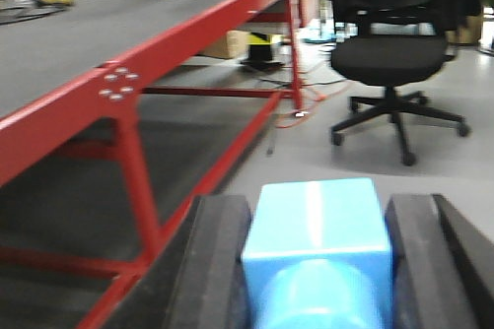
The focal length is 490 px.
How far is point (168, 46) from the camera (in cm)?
135.6
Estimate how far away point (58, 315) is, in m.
1.442
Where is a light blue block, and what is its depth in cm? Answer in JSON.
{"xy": [310, 301], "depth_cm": 8.2}
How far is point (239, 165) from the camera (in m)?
2.163
